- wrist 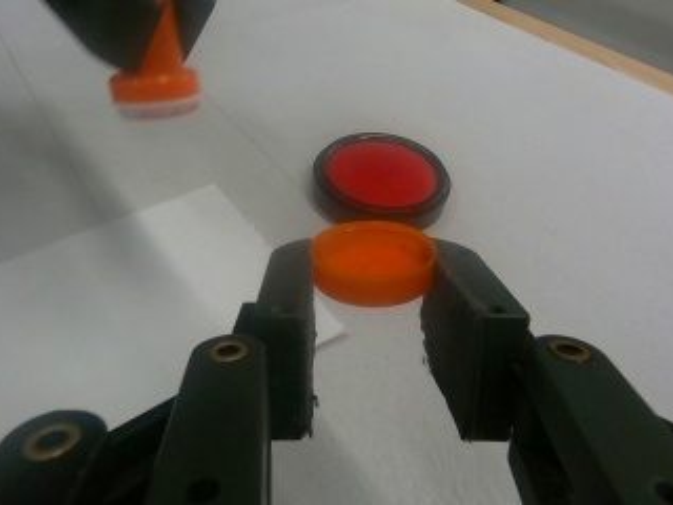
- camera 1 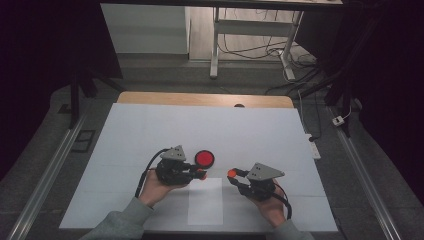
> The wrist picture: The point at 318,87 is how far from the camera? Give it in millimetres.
308 millimeters
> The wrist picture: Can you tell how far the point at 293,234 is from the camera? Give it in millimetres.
211 millimeters
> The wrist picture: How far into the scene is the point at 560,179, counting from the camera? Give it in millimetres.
256 millimeters
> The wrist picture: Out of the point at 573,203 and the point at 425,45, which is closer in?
the point at 573,203
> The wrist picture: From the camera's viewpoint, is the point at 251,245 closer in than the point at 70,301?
no
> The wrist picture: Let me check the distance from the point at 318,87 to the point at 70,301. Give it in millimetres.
208 millimeters
